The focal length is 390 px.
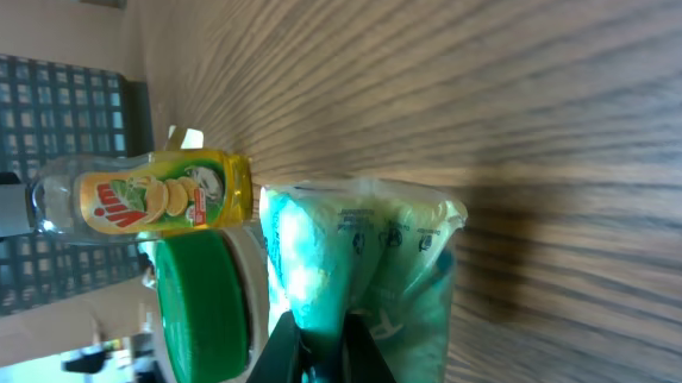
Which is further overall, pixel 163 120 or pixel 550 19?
pixel 163 120

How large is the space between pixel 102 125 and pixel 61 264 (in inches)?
8.80

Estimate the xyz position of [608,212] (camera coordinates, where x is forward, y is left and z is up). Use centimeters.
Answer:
(9.9, -6.8, -0.5)

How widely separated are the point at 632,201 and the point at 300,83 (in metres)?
0.170

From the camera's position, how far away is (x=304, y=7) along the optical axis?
0.211 metres

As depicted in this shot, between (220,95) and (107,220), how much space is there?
146mm

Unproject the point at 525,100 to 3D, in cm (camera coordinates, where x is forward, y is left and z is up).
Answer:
(11.4, -5.4, 2.7)

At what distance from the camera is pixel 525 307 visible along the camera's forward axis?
119 mm

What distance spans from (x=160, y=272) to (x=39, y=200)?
11.8 centimetres

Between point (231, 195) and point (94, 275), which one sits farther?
point (94, 275)

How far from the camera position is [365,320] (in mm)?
92

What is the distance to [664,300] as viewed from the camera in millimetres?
91

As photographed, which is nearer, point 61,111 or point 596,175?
point 596,175

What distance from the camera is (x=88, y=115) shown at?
1.924 ft

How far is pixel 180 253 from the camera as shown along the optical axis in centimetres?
15.2

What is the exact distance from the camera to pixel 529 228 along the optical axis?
0.116 meters

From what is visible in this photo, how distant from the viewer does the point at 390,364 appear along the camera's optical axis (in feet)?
0.309

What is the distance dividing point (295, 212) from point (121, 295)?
41.36 inches

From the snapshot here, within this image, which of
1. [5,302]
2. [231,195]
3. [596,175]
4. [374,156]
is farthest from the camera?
[5,302]

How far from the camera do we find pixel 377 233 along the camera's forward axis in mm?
89

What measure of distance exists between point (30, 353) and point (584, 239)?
110.7 cm

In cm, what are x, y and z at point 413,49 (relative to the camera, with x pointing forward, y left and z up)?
(14.8, -2.8, 5.4)

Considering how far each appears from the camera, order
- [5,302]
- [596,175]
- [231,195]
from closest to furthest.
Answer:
1. [596,175]
2. [231,195]
3. [5,302]
